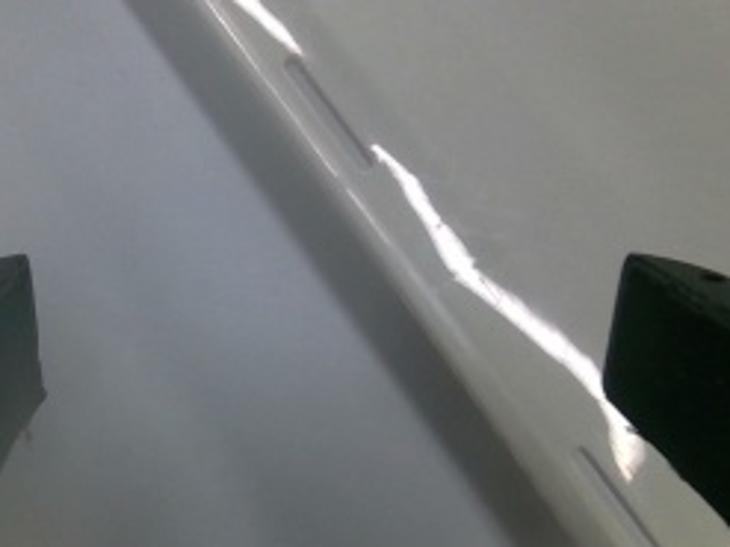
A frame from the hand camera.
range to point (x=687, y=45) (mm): 171
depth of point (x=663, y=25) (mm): 171
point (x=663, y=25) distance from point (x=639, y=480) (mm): 111
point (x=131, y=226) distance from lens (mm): 159
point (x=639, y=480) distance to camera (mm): 162
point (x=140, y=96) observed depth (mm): 161
